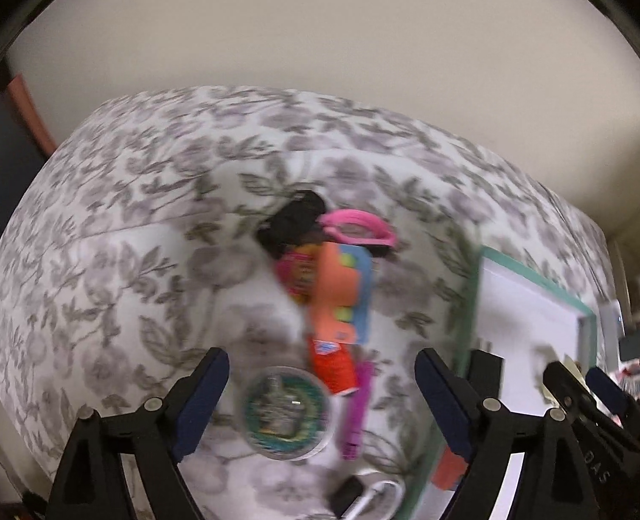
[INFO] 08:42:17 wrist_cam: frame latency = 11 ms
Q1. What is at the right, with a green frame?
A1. A white board or tray

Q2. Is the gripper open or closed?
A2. The gripper is open.

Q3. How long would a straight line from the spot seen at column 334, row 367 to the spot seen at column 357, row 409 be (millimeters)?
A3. 37 millimetres

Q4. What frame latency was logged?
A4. The logged frame latency was 11 ms.

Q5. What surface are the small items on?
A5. They are on a white fabric with a grey floral print.

